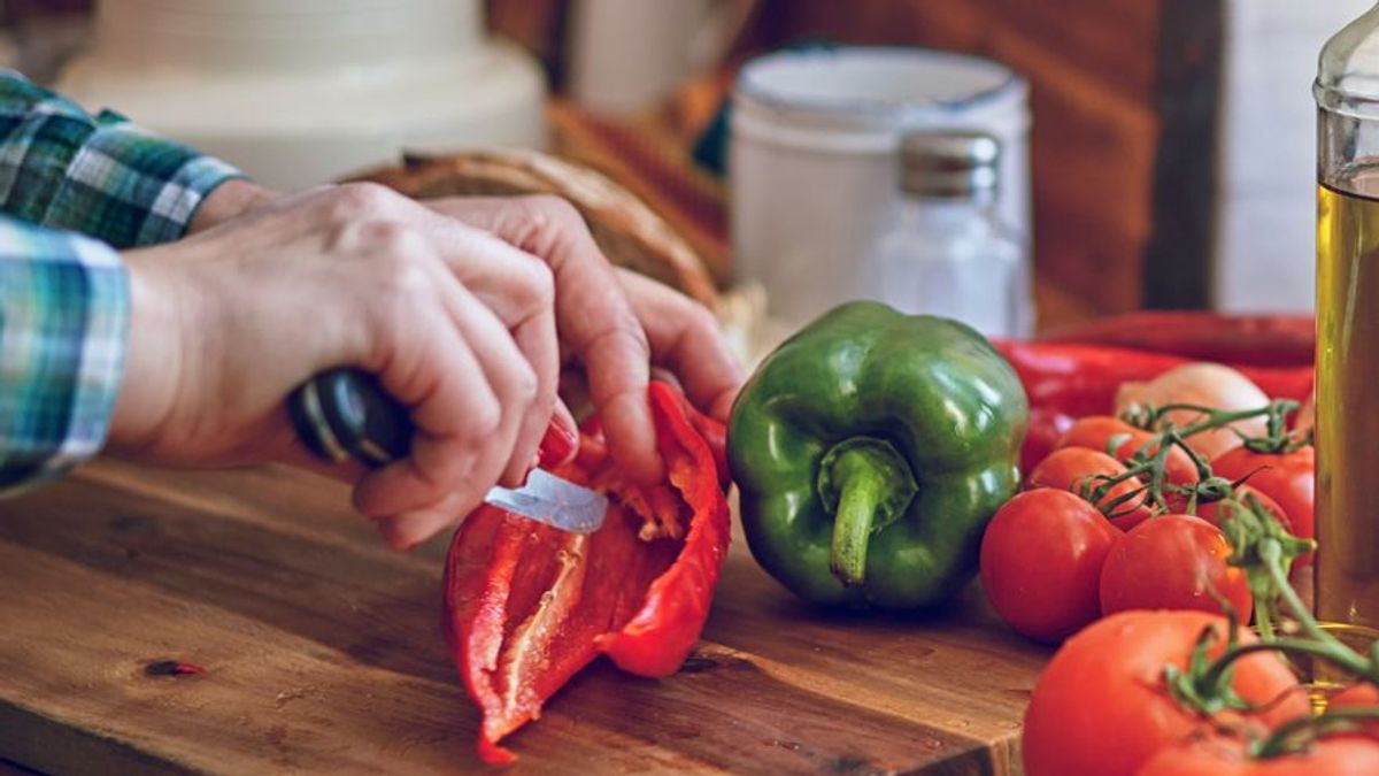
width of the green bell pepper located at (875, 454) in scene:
8.5 cm.
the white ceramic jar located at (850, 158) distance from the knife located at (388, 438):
49.8 cm.
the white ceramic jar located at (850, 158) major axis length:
13.6 cm.
